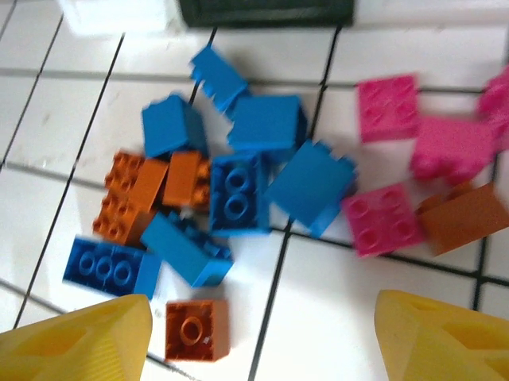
> Which direction, left or right, should a viewer glance to move from the blue brick at (310, 188) over to the blue lego at (117, 270) in this picture?
Left.
> In a mirror-image copy of this picture, where would the blue lego at (117, 270) be relative to the pink brick at (382, 220): left or right?
Right.
> The arm sets a ruler down so it separates the orange-brown lego at (196, 323) from the blue brick at (310, 188). Which side of the ruler is the orange-brown lego at (196, 323) on in the image, right or left?
Left.
> Switching this landscape shot to portrait by rotating it 90 degrees to the right, is the pink brick at (382, 220) below or above the orange-brown lego at (196, 323)?
Below.
> Going from the top of the image toward the bottom, which do you get to later: the blue brick at (310, 188) or the blue lego at (117, 270)?
The blue lego.
